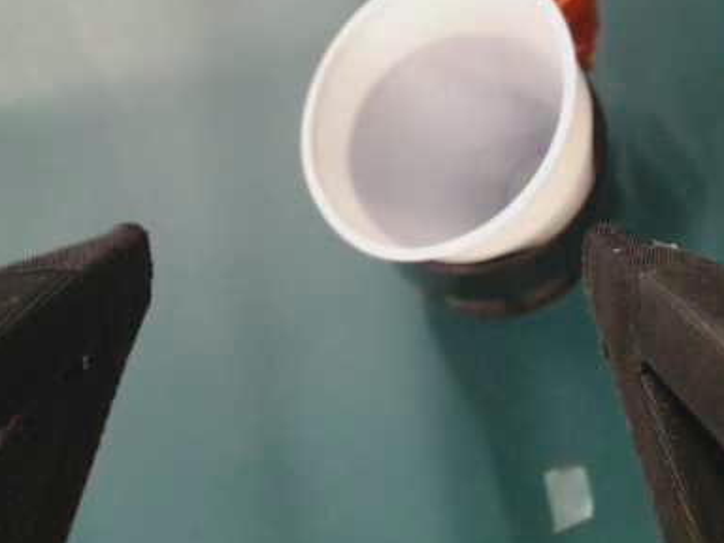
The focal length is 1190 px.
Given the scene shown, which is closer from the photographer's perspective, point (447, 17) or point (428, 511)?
point (447, 17)

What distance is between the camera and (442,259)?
0.968 feet

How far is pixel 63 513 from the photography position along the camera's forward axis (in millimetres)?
109

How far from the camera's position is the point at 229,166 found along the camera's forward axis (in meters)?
0.410

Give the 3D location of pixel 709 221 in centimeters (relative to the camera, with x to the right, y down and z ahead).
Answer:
(10.9, -1.6, 36.6)

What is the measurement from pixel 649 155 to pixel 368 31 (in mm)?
109

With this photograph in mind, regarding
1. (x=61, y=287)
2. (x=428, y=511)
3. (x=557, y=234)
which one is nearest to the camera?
(x=61, y=287)

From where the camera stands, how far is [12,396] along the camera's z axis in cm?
8.6

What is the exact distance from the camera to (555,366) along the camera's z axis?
0.363 meters

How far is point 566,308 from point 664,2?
0.112m

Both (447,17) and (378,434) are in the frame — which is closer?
(447,17)

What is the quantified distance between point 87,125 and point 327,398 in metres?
0.137

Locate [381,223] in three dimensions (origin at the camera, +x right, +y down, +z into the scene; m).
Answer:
(0.005, -0.013, 0.320)

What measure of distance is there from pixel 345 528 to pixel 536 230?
117 mm

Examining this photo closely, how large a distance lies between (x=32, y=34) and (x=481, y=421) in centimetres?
22.4

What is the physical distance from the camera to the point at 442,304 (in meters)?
0.377

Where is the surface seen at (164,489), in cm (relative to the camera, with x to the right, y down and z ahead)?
(-6.3, 6.9, 37.9)

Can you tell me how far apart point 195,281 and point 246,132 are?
0.055 m

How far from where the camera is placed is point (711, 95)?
1.242 feet

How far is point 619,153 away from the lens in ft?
1.246

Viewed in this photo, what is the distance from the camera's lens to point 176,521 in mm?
375

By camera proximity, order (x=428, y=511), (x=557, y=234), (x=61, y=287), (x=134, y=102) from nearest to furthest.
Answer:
(x=61, y=287), (x=557, y=234), (x=428, y=511), (x=134, y=102)
